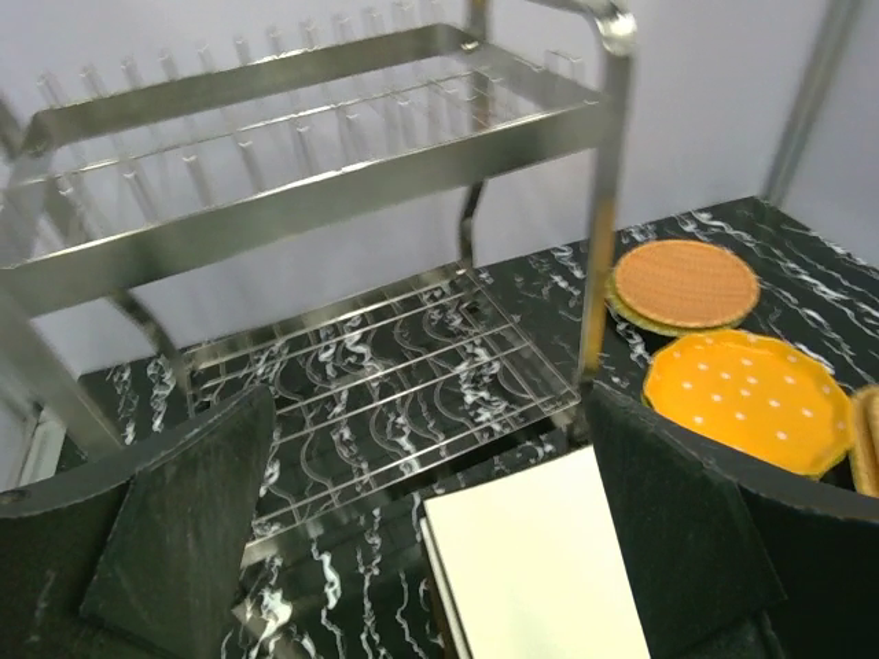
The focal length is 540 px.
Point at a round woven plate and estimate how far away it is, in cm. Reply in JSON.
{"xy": [688, 284], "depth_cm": 72.0}
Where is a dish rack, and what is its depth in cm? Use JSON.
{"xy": [431, 110], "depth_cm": 63.9}
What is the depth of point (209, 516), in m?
0.105
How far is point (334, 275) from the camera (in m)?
0.761
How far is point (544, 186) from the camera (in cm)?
77.6
